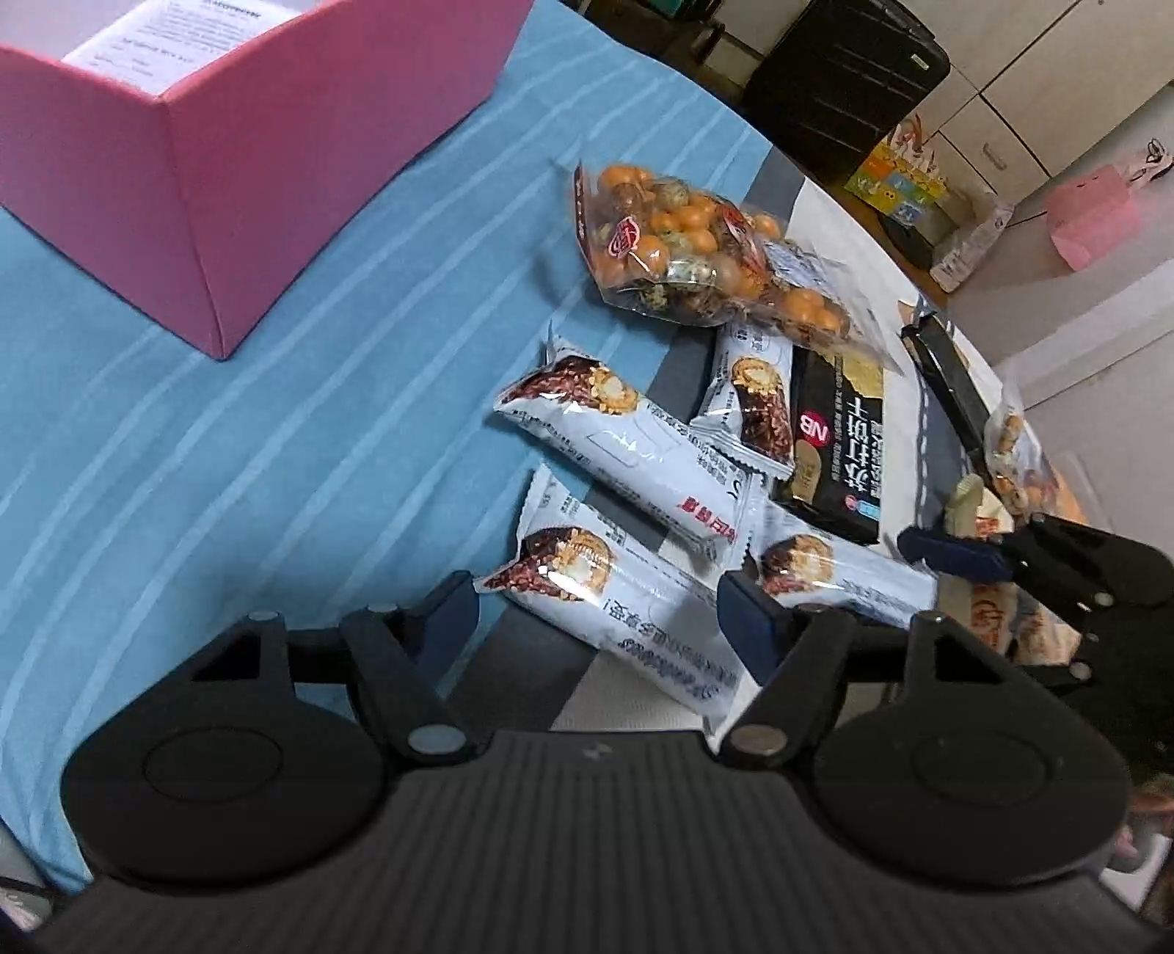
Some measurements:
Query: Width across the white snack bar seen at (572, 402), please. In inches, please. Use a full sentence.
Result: The true width of the white snack bar seen at (572, 402) is 1.2 in.
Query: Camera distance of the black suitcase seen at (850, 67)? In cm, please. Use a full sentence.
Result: From where the picture was taken, the black suitcase seen at (850, 67) is about 97.0 cm away.
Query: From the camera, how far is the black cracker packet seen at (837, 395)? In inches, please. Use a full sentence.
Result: Measured from the camera, the black cracker packet seen at (837, 395) is 9.5 in away.
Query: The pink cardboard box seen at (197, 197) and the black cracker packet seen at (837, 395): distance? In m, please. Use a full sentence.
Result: The pink cardboard box seen at (197, 197) and the black cracker packet seen at (837, 395) are 0.257 m apart.
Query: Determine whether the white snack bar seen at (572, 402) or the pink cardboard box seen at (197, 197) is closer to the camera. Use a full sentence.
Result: Weighing the white snack bar seen at (572, 402) against the pink cardboard box seen at (197, 197) for camera distance, the nearer is the pink cardboard box.
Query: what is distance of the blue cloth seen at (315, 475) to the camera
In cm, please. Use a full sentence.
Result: The distance between the lens and the blue cloth seen at (315, 475) is 15.2 cm.
